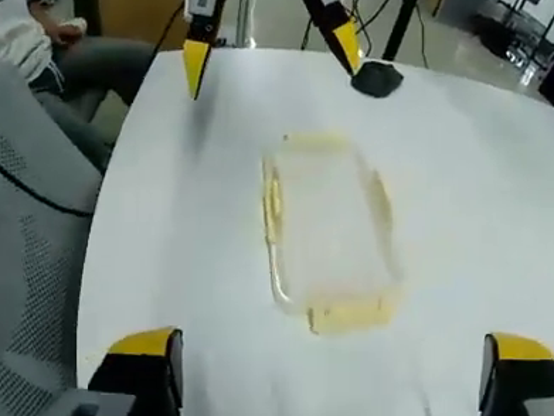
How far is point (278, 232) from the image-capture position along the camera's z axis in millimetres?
255

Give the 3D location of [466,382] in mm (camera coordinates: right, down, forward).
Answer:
(149, 152, 180)

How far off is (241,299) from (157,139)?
197 millimetres

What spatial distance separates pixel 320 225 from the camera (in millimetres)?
263

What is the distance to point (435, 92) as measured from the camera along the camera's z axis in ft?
1.45

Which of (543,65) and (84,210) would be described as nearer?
(84,210)

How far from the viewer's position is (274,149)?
313 mm

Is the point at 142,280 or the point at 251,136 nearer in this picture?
the point at 142,280

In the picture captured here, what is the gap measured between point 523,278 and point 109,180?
1.477 ft

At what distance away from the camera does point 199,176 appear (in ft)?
0.93

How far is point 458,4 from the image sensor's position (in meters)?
3.16

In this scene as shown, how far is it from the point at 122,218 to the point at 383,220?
0.24 m

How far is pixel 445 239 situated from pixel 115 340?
0.31 m

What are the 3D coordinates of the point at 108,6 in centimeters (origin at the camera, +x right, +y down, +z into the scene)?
(-109.5, -116.8, 129.4)

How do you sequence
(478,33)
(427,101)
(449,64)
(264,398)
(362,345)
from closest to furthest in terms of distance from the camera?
(264,398)
(362,345)
(427,101)
(449,64)
(478,33)

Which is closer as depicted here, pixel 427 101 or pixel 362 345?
pixel 362 345

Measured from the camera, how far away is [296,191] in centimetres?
28.3

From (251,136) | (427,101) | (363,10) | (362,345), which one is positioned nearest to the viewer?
(362,345)

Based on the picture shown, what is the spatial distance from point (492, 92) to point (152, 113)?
0.66 meters

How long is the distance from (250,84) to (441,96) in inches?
12.86

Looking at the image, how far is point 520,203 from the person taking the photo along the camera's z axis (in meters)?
0.31

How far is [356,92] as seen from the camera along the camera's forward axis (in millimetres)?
400

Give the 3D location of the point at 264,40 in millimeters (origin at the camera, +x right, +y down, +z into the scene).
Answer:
(-141, -1288, 2057)
